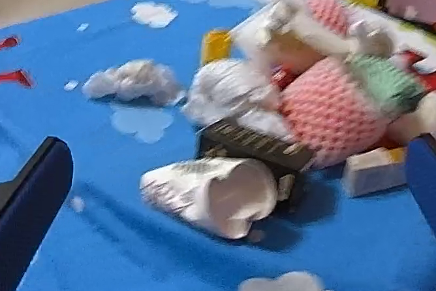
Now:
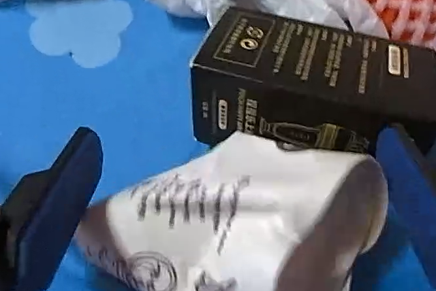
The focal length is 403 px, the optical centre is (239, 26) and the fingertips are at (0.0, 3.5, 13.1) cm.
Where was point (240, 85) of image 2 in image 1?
[216, 144]
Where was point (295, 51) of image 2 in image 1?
[244, 138]
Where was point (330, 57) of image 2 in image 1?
[259, 142]
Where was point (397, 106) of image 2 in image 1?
[281, 166]
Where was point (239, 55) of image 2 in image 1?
[219, 134]
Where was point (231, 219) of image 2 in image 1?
[197, 174]
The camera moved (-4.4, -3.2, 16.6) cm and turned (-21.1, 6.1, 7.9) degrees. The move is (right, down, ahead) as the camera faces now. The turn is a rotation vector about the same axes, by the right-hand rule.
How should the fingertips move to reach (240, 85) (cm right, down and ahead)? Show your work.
In image 1: (216, 144)
Lens distortion: too large to triangulate
Depth by eye ≈ 12.6 cm
Right of the camera = (x - centre x) * depth / focal length = (240 - 239) * 12.6 / 403 = 0.0 cm
Down from the camera = (y - centre y) * depth / focal length = (85 - 26) * 12.6 / 403 = 1.8 cm
From the fingertips = (right, down, depth) - fingertips = (0.0, 1.8, 12.6) - (0.0, 3.5, 13.1) = (0.0, -1.7, -0.5) cm
Is that point where the fingertips would close? maybe
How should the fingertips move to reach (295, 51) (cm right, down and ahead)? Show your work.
In image 1: (244, 138)
Lens distortion: small
Corrected for the turn = (244, 138) rotated by (21.1, -6.1, -7.9) degrees = (206, -12)
Shift in x = 206 - 295 = -89 px
Pixels from centre = 206 - 239 = -33 px
Depth = (focal length * move right - pixels from centre * move ahead) / shift = (403 * (-4.4) - (-33) * 16.6) / (-89) = (-1773.2 - (-547.8)) / (-89) = -1225.4 / (-89) = 13.8 cm
Right of the camera = (x - centre x) * depth / focal length = (295 - 239) * 13.8 / 403 = 1.9 cm
Down from the camera = (y - centre y) * depth / focal length = (51 - 26) * 13.8 / 403 = 0.9 cm
From the fingertips = (right, down, depth) - fingertips = (1.9, 0.9, 13.8) - (0.0, 3.5, 13.1) = (1.9, -2.6, 0.7) cm
Is that point where the fingertips would close? no
